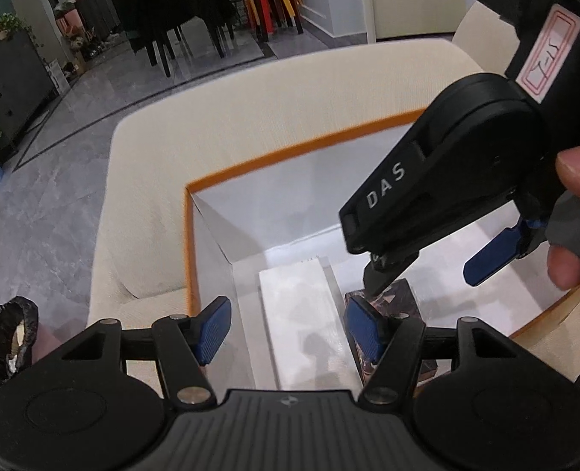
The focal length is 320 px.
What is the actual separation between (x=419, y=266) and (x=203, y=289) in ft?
0.651

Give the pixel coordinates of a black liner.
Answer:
(9, 338)

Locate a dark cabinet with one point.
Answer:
(6, 86)

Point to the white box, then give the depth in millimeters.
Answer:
[304,317], 250 millimeters

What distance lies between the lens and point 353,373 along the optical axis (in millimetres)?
213

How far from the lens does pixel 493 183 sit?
0.381 feet

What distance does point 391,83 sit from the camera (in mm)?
370

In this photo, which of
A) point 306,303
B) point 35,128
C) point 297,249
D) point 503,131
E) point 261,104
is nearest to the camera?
point 503,131

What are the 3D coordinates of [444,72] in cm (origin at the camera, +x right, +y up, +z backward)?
(22.4, 23.4, -37.8)

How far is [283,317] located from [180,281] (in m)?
0.150

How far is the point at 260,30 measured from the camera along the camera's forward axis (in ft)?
5.752

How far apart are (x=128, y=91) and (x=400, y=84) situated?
1.966 meters

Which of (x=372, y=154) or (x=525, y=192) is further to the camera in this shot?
(x=372, y=154)

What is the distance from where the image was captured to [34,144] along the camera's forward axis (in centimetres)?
170.6

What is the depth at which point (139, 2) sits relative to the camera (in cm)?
124.7

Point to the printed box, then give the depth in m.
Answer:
(394,295), 0.244 m

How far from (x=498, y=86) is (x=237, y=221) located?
24.2 centimetres

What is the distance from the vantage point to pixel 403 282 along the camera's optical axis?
0.252 m

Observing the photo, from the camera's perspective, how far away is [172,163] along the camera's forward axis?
0.355 metres

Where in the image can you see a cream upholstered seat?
(269, 86)

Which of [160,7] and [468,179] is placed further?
[160,7]

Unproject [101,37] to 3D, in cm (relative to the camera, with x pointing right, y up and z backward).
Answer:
(-268.7, 278.8, -328.0)
